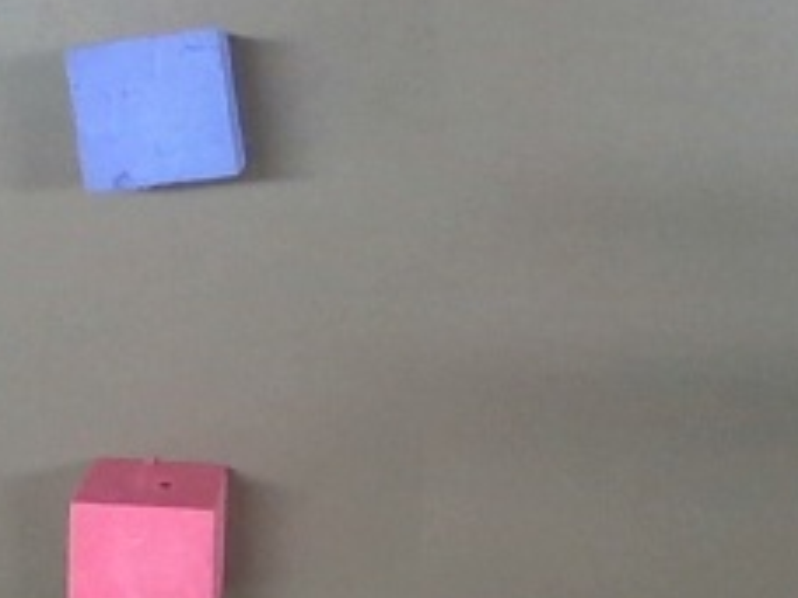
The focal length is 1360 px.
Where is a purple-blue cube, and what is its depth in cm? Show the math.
Pixel: (159, 117)
Endpoints: (77, 122), (237, 100)
Size in pixels = √((237 - 77)² + (122 - 100)²) = 162 px
Real size ≈ 6.4 cm
Distance from the camera = focal length · real size / size in pixels = 1360 · 6.4 / 162 = 53.7 cm
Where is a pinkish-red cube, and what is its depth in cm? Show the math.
Pixel: (141, 519)
Endpoints: (67, 547), (221, 554)
Size in pixels = √((221 - 67)² + (554 - 547)²) = 154 px
Real size ≈ 6.3 cm
Distance from the camera = focal length · real size / size in pixels = 1360 · 6.3 / 154 = 55.6 cm
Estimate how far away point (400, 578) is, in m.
0.615
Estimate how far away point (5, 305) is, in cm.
60.6
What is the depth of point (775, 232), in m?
0.595
